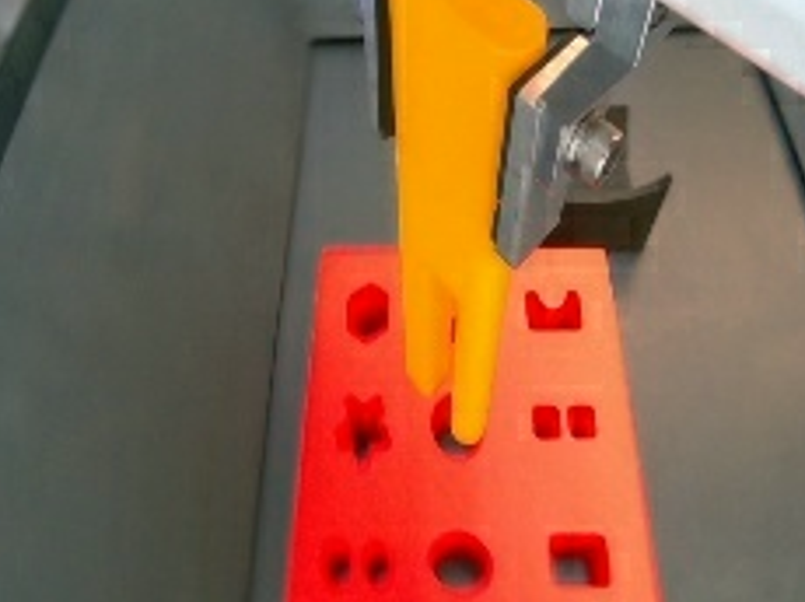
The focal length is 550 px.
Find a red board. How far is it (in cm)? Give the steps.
Pixel: (526, 554)
Endpoints: (302, 465), (638, 465)
Apparent size = 638 - 302 = 336 px
Actual size: about 22.8 cm
Distance = focal length * actual size / apparent size = 550 * 22.8 / 336 = 37.3 cm
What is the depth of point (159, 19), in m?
0.462
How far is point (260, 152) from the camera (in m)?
0.509
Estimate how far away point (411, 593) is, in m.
0.340
